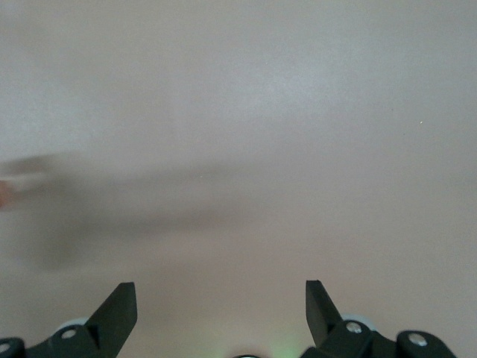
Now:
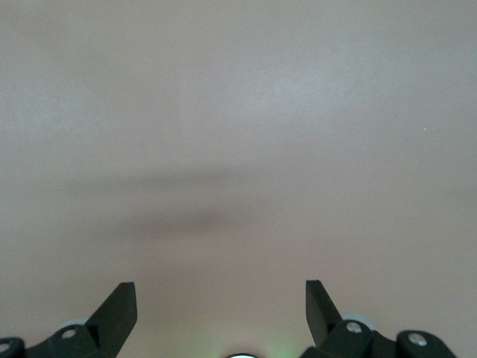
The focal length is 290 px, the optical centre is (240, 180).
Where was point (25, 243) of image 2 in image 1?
[21, 254]
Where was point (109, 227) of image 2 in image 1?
[105, 234]
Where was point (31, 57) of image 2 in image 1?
[16, 64]
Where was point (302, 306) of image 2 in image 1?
[304, 305]
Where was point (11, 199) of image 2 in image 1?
[4, 210]
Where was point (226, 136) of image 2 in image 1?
[220, 137]
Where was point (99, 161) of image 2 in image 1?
[92, 168]
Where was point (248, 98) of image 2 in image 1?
[241, 97]
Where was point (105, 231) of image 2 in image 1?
[102, 239]
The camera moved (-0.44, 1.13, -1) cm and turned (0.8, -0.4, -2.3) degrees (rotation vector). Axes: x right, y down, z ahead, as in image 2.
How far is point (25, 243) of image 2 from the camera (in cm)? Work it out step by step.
In image 1: (21, 254)
Lens distortion: small
Without the rotation = (21, 254) rotated by (-0.8, 0.4, 2.3) degrees = (21, 249)
Parallax in y = 249 - 243 = 6 px, too small to triangulate
Depth ≈ 66.3 cm
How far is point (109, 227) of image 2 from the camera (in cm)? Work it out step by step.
In image 1: (105, 234)
Lens distortion: small
Without the rotation = (105, 234) rotated by (-0.8, 0.4, 2.3) degrees = (105, 233)
Parallax in y = 233 - 227 = 6 px, too small to triangulate
Depth ≈ 65.1 cm
